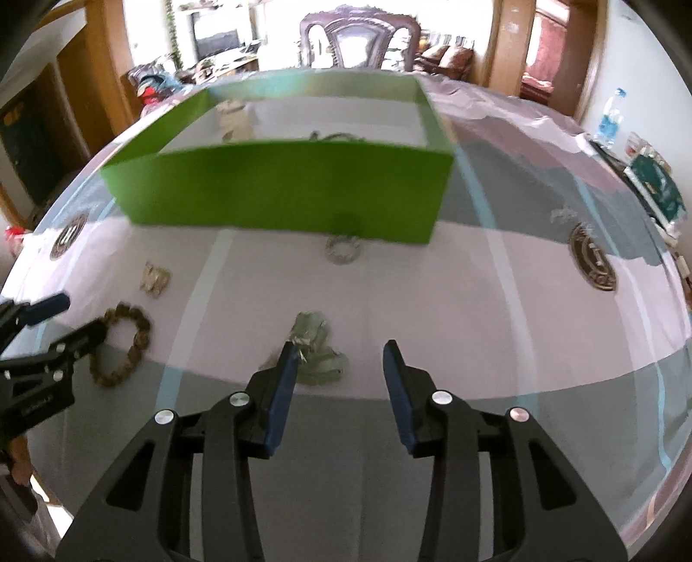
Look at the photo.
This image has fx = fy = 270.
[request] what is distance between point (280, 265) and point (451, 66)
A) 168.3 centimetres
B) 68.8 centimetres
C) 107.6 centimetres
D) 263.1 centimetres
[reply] D) 263.1 centimetres
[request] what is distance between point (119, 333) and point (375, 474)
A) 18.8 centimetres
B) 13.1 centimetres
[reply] A) 18.8 centimetres
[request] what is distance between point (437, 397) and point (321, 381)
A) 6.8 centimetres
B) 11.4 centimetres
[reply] A) 6.8 centimetres
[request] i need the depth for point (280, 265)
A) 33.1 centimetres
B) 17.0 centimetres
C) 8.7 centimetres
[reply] B) 17.0 centimetres
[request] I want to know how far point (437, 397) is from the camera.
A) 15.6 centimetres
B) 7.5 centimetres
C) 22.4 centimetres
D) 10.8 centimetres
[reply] B) 7.5 centimetres
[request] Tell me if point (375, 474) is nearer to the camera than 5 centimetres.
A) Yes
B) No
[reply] B) No
